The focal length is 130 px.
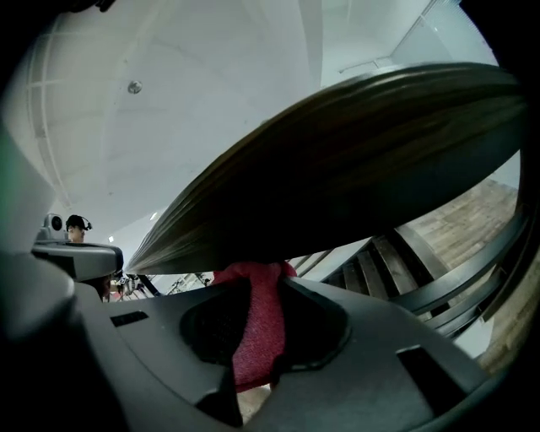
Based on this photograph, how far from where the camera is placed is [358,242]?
151.0 centimetres

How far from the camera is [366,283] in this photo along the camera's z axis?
106.2 cm

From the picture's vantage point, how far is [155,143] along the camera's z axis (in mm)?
2695

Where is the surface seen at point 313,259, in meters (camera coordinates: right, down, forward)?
(0.725, 0.718, 1.886)

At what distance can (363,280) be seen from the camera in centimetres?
120.7

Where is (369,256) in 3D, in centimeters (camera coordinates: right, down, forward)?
(130.1, 53.6, 132.5)

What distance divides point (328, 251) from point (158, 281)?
16.716 ft

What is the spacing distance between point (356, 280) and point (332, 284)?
40.2 cm

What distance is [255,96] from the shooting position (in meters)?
3.13

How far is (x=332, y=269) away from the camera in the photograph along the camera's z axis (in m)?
1.79

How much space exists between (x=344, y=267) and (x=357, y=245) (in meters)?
0.35

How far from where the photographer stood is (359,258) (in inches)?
54.87

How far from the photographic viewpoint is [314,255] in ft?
6.10

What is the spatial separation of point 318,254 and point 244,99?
453.2 cm
